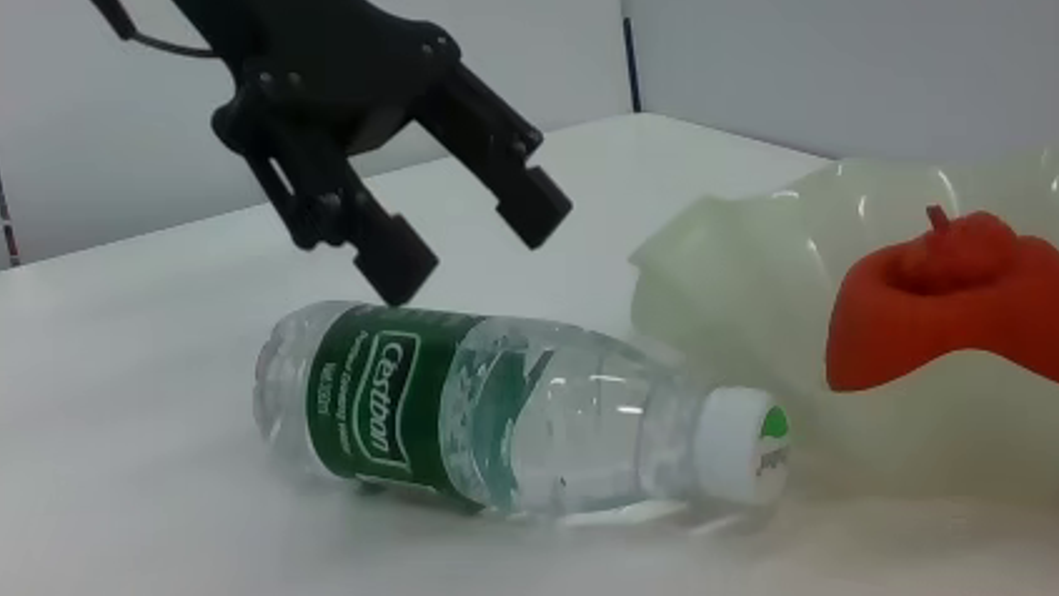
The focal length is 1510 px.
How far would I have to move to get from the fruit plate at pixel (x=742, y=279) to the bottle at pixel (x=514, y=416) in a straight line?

15 centimetres or so.

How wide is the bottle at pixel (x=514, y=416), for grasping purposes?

It's about 6 centimetres across.

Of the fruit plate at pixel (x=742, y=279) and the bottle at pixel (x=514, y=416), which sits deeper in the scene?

The more distant is the fruit plate.

